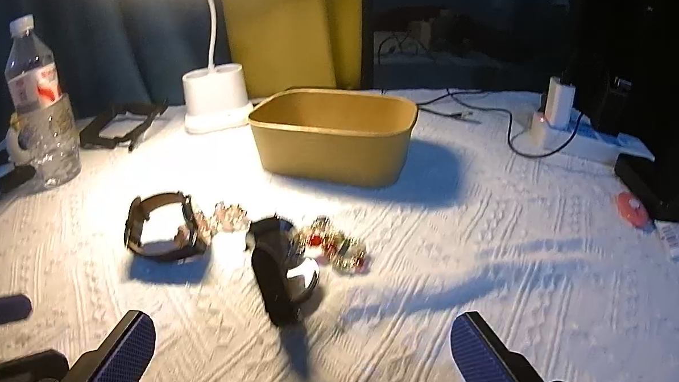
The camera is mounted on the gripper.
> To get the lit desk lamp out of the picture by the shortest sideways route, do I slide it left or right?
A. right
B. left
B.
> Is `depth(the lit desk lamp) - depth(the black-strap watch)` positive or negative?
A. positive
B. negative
A.
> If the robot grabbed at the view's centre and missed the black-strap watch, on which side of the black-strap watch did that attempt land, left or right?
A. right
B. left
A.
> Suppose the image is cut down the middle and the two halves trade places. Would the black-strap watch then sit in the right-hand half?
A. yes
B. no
A.
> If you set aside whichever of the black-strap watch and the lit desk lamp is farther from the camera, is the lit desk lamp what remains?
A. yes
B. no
B.
